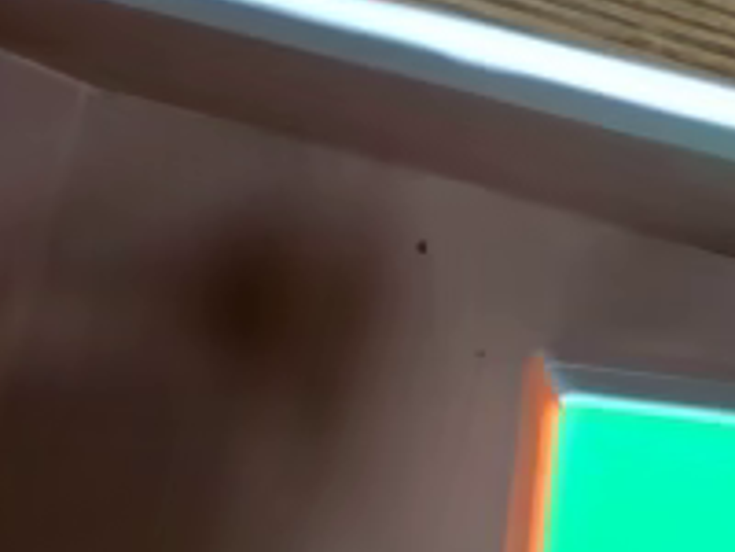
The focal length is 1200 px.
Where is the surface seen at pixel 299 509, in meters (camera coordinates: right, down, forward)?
(-0.008, 0.028, 0.146)

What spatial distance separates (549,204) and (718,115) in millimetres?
82

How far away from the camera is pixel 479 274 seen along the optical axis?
0.469 feet

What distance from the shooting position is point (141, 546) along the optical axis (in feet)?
0.486

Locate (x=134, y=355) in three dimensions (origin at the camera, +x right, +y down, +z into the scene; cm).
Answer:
(-2.9, 1.0, 14.8)

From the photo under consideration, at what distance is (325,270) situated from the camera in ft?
0.476

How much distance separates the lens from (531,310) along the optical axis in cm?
14.2

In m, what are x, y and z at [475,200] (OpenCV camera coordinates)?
(0.013, -0.009, 0.142)

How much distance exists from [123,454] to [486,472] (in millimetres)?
44

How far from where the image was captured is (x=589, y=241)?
14.1 centimetres

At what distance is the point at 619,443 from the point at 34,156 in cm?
8.4

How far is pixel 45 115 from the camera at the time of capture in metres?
0.143

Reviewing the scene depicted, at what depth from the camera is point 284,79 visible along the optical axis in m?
0.092

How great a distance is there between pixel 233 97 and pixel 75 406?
0.163ft

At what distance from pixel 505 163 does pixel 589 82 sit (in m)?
0.053

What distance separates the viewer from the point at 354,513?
14.5 centimetres

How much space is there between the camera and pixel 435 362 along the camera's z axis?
14.4 centimetres
